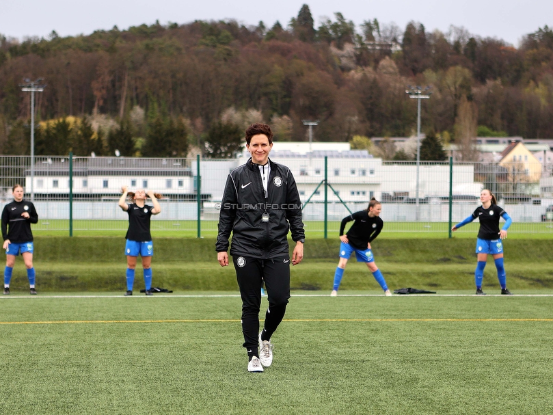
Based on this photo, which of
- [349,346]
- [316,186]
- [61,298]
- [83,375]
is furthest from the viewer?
[316,186]

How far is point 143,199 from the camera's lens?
12.3 meters

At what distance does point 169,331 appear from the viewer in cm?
750

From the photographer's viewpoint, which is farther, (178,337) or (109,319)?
(109,319)

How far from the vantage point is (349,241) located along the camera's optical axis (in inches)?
475

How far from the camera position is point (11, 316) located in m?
8.82

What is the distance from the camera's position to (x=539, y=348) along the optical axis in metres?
6.46

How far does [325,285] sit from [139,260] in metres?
4.89

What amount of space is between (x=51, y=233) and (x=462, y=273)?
1081 centimetres

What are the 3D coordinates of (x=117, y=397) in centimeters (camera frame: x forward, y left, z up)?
(452, 105, -126)

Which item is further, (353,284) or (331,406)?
(353,284)

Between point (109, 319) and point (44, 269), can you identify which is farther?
point (44, 269)

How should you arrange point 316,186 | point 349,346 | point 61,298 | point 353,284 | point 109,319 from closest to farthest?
point 349,346 → point 109,319 → point 61,298 → point 353,284 → point 316,186

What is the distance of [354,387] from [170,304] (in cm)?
619

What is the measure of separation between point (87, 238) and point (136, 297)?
642 centimetres

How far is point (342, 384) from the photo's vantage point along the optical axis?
491cm

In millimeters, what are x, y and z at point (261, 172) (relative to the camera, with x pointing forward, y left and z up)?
(5440, 120, 277)

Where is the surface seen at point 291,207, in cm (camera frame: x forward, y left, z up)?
(556, -12, 0)

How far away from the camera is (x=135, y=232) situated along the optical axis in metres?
12.2

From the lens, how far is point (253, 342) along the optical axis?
5444 millimetres

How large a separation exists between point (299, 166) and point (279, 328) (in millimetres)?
17522

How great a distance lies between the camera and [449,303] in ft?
35.1

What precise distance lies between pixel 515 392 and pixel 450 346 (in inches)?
73.2
